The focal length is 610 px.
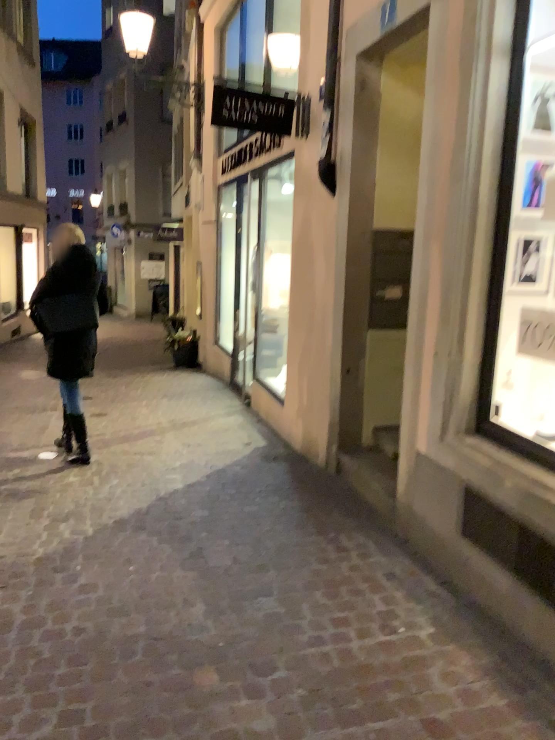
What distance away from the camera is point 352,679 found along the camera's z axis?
2.07 metres

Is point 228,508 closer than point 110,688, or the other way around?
point 110,688

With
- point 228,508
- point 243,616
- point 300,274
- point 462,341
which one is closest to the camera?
point 243,616

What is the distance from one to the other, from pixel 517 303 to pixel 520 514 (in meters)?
0.98

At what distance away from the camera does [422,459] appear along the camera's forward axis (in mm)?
3133

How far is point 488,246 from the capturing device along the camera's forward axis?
2.67 metres

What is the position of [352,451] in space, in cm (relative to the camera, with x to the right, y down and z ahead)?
(54, 63, 435)

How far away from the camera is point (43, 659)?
217 cm

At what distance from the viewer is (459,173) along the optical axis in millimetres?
2678

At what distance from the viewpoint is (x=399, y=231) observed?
3.97 m

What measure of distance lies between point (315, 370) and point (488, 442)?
79.7 inches

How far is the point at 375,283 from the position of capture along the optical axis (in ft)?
13.5

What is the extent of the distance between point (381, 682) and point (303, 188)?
3.51 meters

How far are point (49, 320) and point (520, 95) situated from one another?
3.20m

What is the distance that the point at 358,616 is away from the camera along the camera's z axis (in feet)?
8.03

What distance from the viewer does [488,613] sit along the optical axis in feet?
8.06

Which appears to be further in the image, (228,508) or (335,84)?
(335,84)

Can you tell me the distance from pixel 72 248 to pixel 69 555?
2.22 m

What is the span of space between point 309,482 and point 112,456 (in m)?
1.51

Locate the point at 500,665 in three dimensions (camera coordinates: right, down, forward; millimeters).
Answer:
(776, 1051, 2125)

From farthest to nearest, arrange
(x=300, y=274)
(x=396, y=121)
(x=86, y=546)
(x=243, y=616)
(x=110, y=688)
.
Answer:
(x=300, y=274)
(x=396, y=121)
(x=86, y=546)
(x=243, y=616)
(x=110, y=688)

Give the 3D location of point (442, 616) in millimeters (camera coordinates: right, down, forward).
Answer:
(660, 1010, 2438)

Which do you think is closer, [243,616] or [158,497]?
[243,616]
